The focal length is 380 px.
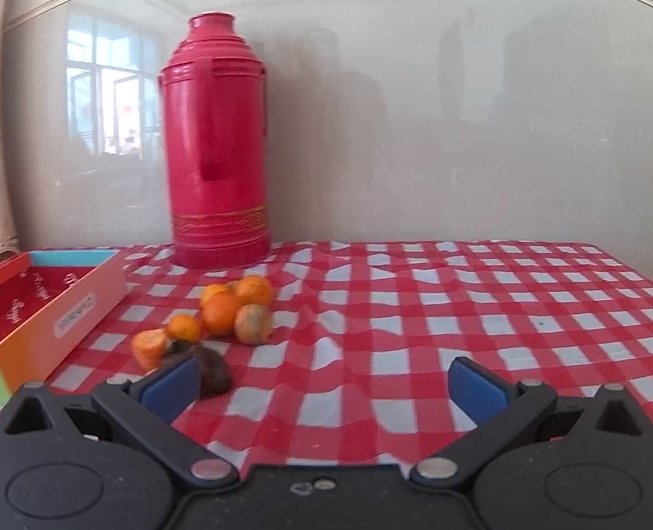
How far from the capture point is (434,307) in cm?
39.6

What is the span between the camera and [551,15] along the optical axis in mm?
495

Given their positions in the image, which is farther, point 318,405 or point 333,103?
point 333,103

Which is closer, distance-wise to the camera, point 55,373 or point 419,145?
point 55,373

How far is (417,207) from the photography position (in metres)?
0.629

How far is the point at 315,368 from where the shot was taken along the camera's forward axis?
300mm

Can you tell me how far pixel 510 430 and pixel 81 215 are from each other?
82.1cm

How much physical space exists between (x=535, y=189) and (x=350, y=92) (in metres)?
0.364

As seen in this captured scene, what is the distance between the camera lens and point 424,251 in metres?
0.570

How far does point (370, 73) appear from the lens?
0.565 m

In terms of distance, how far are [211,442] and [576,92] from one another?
0.752 meters

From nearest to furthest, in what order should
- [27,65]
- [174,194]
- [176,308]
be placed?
1. [176,308]
2. [174,194]
3. [27,65]

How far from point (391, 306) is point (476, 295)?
105mm

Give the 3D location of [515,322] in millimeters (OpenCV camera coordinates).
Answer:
(193, 58, 355)

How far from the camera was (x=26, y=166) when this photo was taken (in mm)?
640

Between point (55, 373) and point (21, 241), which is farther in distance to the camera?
point (21, 241)

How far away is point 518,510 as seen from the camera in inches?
1.67

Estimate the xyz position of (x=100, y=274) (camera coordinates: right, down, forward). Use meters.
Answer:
(-0.249, 0.010, 0.371)

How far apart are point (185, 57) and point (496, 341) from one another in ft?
1.612

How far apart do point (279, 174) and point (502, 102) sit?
1.319ft

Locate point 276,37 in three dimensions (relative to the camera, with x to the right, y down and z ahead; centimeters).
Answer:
(-8.2, -37.7, 55.2)

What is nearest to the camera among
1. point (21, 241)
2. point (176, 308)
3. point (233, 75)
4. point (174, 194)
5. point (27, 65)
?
point (176, 308)

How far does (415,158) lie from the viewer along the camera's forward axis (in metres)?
0.605
